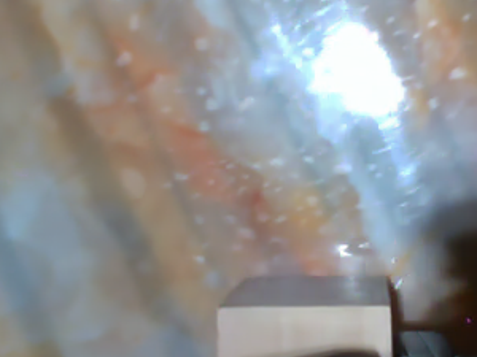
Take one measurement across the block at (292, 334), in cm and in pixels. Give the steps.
Physical span ≈ 4.6 cm
Endpoints: (219, 341), (391, 325)
Span in pixels = √((391 - 219)² + (341 - 325)²) = 173 px
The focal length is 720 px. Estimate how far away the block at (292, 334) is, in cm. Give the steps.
Distance = focal length × physical span / span in pixels = 720 × 4.6 / 173 = 19.1 cm
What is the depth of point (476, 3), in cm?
23.3
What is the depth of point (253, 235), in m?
0.246
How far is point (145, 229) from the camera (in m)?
0.251
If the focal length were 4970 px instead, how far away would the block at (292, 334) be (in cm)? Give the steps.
Distance = focal length × physical span / span in pixels = 4970 × 4.6 / 173 = 132.2 cm
